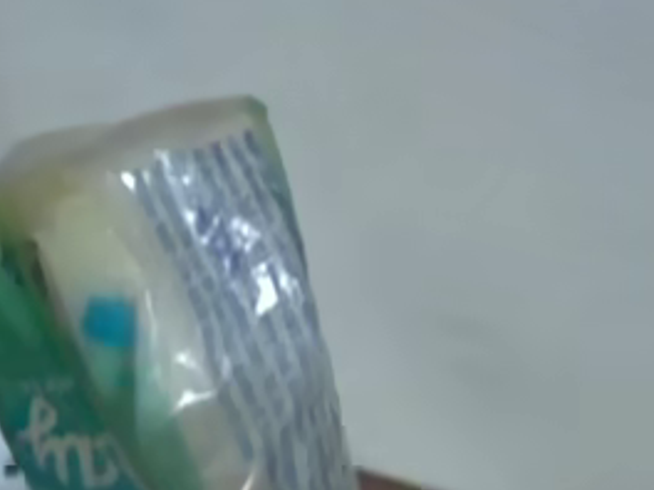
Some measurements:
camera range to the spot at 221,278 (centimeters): 8.2
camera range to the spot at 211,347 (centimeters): 7.9
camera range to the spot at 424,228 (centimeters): 28.6
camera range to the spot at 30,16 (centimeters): 23.6
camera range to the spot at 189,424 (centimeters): 7.6
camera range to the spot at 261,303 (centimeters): 8.6
